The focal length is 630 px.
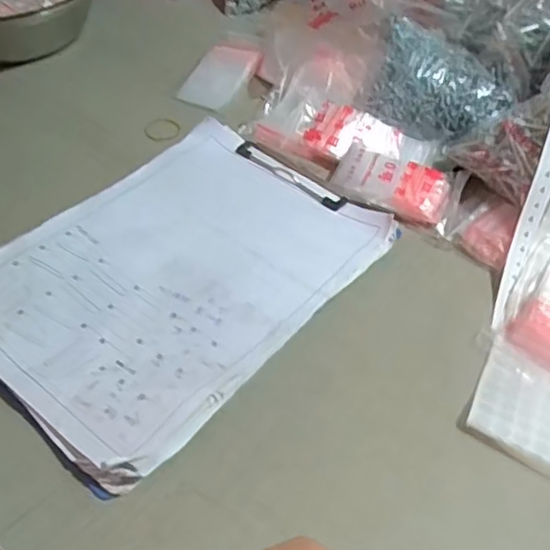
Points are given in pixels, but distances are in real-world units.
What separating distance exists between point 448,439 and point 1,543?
0.909 ft

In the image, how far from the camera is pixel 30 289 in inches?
17.31

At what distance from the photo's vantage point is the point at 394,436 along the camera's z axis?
40.7 centimetres

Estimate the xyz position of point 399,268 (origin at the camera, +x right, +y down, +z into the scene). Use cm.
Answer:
(9.6, -0.5, 49.6)

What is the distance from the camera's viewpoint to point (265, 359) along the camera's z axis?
421 mm

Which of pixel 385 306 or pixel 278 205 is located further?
pixel 278 205

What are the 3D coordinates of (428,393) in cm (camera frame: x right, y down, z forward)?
(10.2, 7.9, 42.8)

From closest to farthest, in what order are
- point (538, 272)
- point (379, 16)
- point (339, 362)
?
1. point (339, 362)
2. point (538, 272)
3. point (379, 16)

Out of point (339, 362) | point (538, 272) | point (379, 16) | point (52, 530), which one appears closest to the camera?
point (52, 530)

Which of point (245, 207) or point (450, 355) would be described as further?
point (245, 207)

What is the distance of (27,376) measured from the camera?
0.40m

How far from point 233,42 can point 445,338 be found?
1.337 ft

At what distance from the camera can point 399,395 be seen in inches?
16.76

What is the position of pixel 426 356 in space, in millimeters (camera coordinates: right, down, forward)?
(104, 57, 446)

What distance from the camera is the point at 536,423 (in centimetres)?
41.1

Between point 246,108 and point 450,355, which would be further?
point 246,108

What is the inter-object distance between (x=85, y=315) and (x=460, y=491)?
26.8 cm

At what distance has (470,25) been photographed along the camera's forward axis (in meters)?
0.61

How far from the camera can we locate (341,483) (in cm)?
38.6

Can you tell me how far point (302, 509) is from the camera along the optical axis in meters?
0.37

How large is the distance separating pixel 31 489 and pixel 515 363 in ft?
1.07

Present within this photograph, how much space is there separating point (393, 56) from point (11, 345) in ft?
1.33

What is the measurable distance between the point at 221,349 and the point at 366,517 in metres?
0.14
